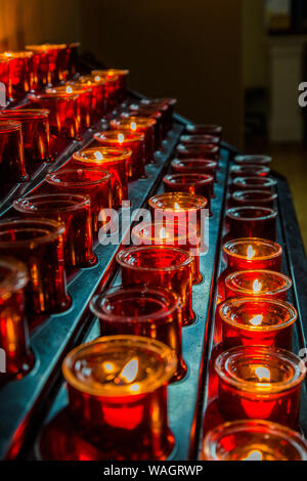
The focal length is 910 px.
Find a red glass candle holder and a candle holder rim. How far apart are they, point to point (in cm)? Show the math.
Red glass candle holder: pixel (115, 402), depth ≈ 49.8 cm
Candle holder rim: pixel (121, 390), depth ≈ 49.4 cm
Gap in the image plane ≈ 0.8 cm
Depth gap = 49.8 − 49.4 = 0.4 cm
Distance = √(gap in the image plane² + depth gap²) = √(0.8² + 0.4²) = 0.9 cm
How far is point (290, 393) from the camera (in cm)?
56.3
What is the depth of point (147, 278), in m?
0.64
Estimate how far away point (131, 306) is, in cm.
60.4
